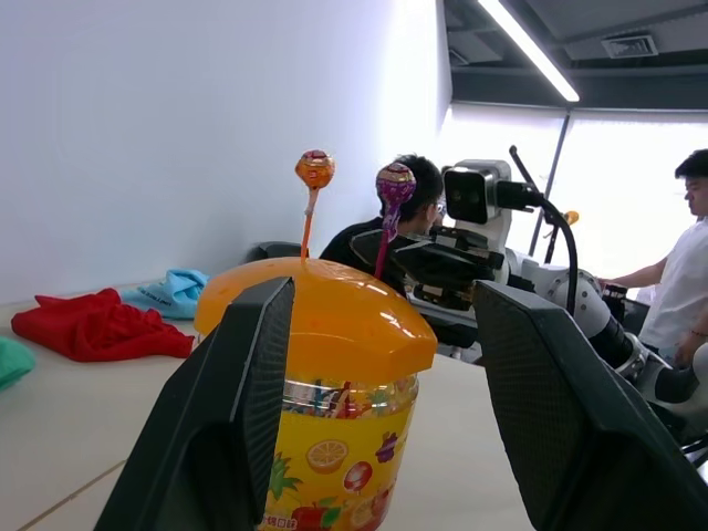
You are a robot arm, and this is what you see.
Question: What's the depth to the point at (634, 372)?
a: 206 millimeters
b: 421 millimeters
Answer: b: 421 millimeters

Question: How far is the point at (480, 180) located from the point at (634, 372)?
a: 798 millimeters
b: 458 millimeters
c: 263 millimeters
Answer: c: 263 millimeters

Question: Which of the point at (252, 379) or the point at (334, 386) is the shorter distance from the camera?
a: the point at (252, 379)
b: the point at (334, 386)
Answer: a: the point at (252, 379)

